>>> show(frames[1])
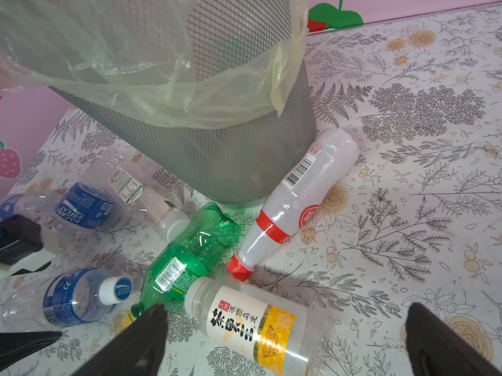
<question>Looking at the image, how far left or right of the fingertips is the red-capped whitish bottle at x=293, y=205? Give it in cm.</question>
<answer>right: 1.1 cm</answer>
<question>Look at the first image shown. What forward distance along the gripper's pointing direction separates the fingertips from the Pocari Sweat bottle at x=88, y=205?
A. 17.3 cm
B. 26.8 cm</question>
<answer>B</answer>
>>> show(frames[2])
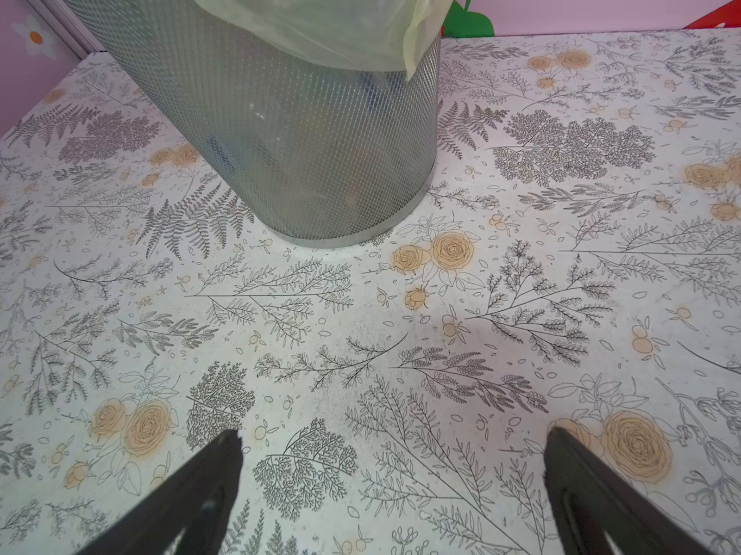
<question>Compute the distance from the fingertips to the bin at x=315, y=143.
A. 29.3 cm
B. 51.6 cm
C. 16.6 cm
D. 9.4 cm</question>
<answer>C</answer>
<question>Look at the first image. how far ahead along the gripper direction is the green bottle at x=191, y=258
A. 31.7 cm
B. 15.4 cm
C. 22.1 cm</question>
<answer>B</answer>
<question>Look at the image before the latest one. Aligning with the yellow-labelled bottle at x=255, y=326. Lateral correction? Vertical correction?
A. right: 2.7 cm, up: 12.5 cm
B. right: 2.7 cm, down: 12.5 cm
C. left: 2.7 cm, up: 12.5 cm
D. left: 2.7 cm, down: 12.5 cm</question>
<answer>D</answer>
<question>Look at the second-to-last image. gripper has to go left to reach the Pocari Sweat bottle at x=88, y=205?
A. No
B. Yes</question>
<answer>B</answer>
